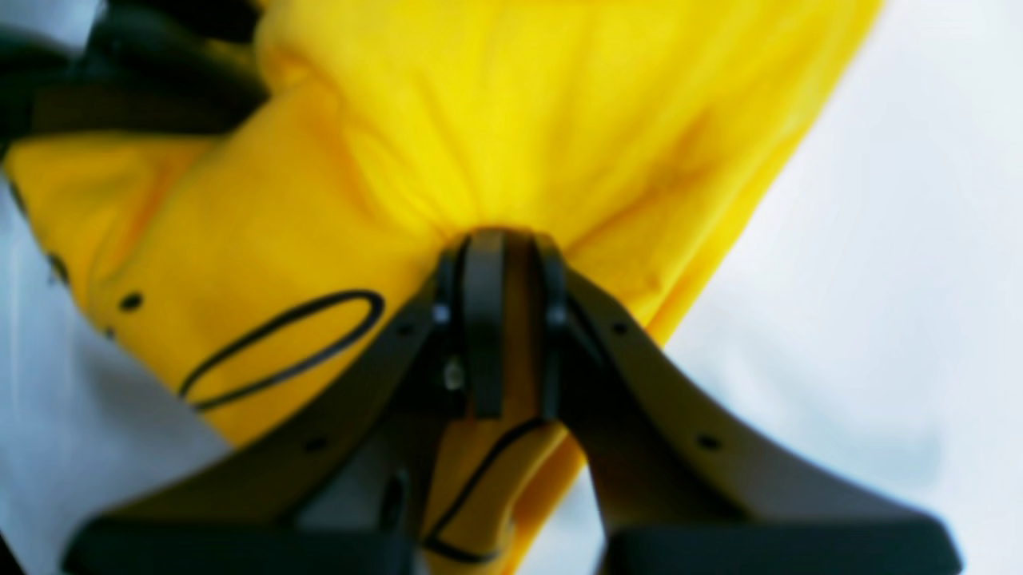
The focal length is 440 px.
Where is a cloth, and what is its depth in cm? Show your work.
Position in the image: (595, 122)
Edges: (59, 271), (837, 80)
Span in pixels = sqrt((837 - 59)^2 + (271 - 80)^2) = 801 px
Physical span: about 23.1 cm
Distance from the camera = focal length * physical span / span in pixels = 440 * 23.1 / 801 = 12.7 cm
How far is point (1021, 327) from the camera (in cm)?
11.2
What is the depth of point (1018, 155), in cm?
11.9
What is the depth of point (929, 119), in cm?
12.4
